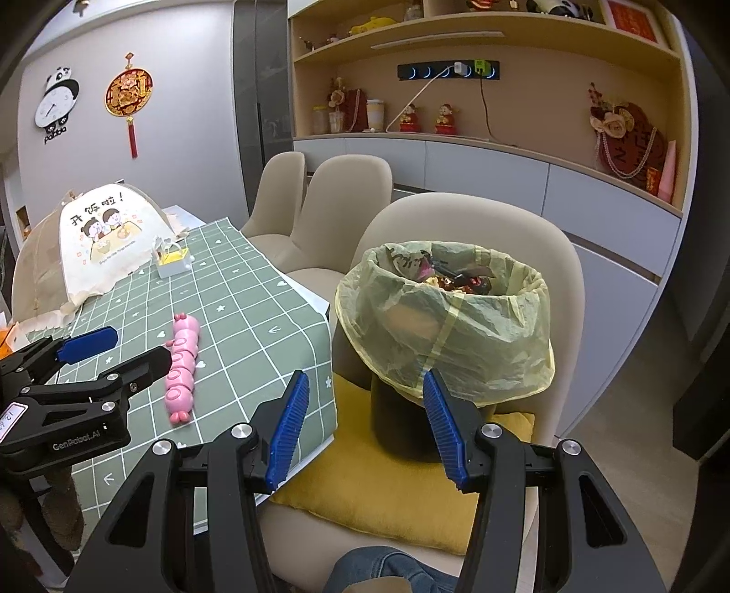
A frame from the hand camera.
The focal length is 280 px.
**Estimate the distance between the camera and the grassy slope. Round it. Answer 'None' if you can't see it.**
None

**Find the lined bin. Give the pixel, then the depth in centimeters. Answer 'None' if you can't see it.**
column 445, row 319, 23 cm

